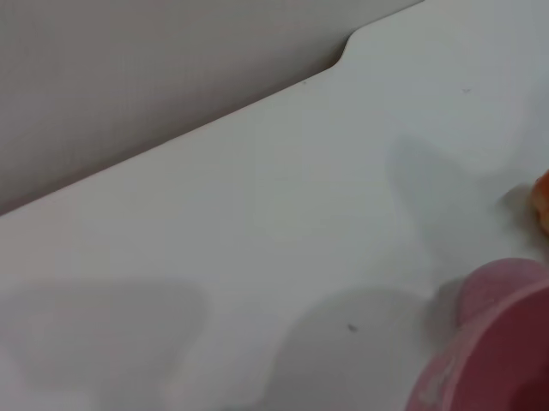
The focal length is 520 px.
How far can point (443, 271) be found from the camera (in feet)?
1.098

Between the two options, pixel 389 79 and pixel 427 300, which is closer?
pixel 427 300

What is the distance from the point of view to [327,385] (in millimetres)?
281

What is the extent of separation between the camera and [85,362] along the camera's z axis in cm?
26.6

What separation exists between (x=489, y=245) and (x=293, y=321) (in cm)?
14.9

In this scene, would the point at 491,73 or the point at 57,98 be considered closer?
the point at 57,98

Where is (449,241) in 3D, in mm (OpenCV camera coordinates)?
(120, 23, 348)

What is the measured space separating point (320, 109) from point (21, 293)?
9.36 inches

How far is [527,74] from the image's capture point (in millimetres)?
462

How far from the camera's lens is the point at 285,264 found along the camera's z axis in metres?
0.317

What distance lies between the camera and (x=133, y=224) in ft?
1.028

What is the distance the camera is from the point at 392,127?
1.302ft

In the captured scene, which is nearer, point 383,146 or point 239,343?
point 239,343

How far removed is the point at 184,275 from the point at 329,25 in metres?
0.237

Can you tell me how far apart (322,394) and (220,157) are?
16.4cm

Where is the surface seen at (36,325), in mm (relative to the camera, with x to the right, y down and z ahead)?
(-120, 61, 272)

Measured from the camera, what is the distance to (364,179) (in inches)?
14.34

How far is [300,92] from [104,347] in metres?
0.232

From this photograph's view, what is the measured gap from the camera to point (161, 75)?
0.334 m

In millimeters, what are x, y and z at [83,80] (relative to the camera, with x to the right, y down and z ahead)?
(-104, -72, 296)

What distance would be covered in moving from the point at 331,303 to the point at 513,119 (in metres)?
0.236
